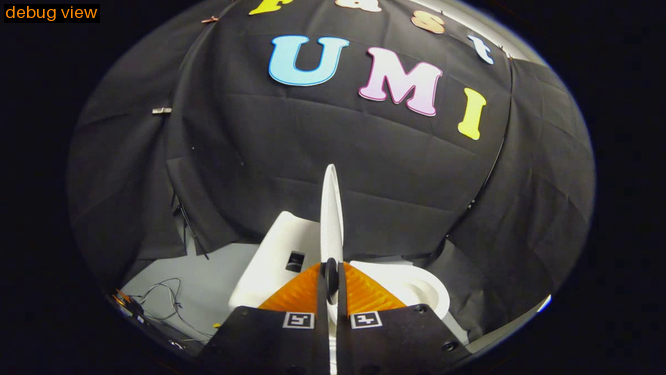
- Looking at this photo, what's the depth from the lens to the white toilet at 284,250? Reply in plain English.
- Around 0.426 m.
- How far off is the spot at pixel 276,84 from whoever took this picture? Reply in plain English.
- Its depth is about 0.637 m.
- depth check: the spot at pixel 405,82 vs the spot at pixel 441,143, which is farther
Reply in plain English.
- The spot at pixel 441,143.
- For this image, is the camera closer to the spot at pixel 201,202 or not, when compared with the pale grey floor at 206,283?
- no
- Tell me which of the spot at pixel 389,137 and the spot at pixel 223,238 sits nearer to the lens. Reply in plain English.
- Going with the spot at pixel 389,137.
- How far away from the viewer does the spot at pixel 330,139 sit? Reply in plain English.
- Around 0.761 m.
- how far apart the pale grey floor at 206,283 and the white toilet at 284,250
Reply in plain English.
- Around 0.853 m.
